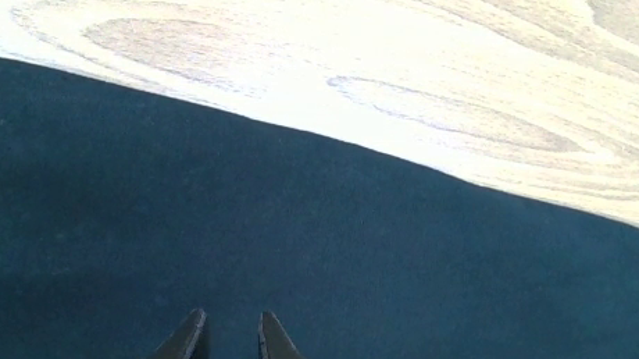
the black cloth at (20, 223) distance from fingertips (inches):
3.3
